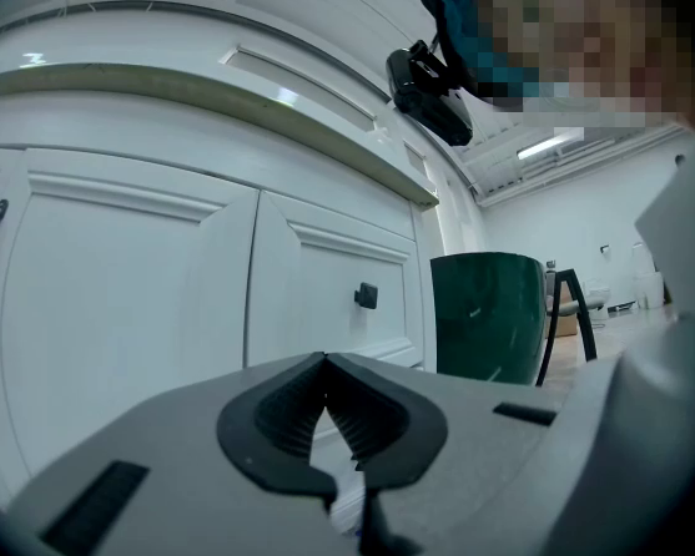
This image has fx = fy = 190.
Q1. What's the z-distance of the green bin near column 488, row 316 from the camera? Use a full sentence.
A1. The green bin near column 488, row 316 appears at a camera distance of 542 millimetres.

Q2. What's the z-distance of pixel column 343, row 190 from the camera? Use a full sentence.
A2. Pixel column 343, row 190 appears at a camera distance of 254 millimetres.

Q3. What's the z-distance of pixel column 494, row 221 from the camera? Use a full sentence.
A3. Pixel column 494, row 221 appears at a camera distance of 3567 millimetres.

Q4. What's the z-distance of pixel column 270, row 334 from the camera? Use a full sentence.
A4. Pixel column 270, row 334 appears at a camera distance of 162 millimetres.

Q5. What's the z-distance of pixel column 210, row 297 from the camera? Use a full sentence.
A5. Pixel column 210, row 297 appears at a camera distance of 133 millimetres.

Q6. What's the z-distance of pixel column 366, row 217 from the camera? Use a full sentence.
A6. Pixel column 366, row 217 appears at a camera distance of 276 millimetres.

